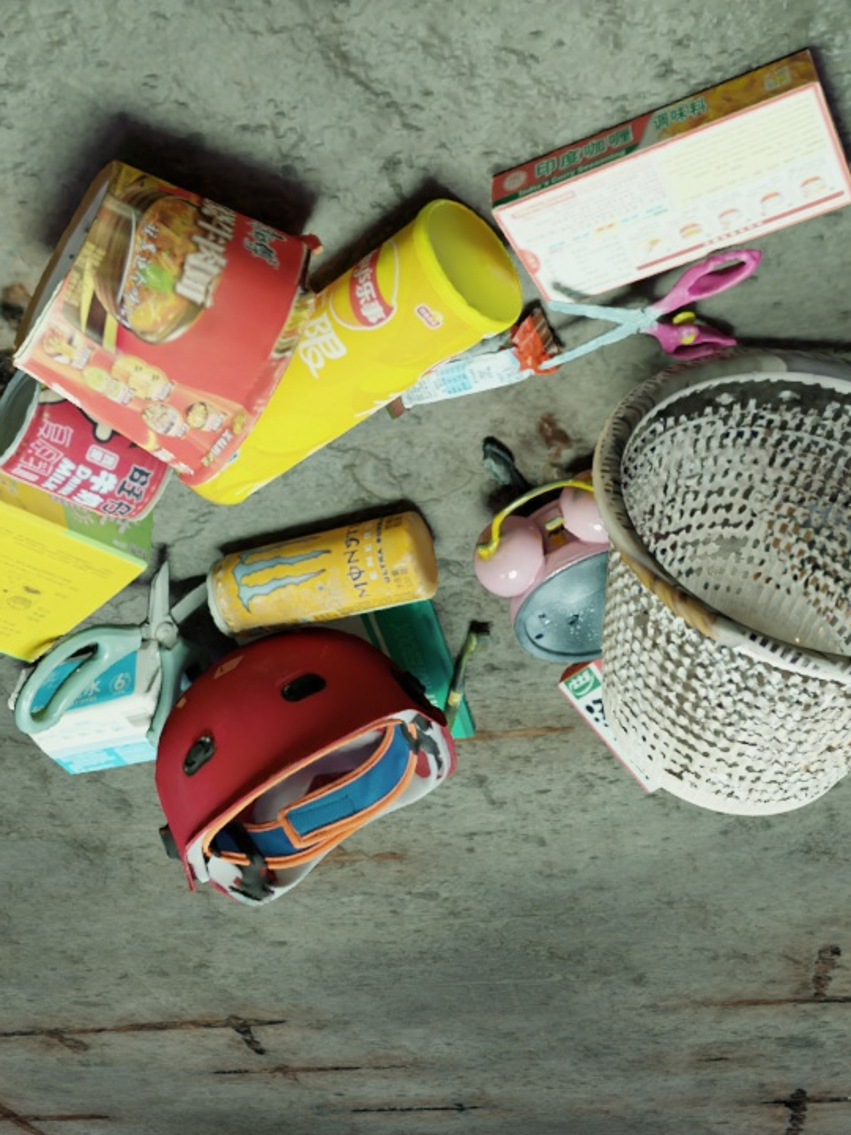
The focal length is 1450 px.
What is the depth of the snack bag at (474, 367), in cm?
80.0
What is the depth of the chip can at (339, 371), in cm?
76.9
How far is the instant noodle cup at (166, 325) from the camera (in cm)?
70.5
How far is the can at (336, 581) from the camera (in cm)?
95.1
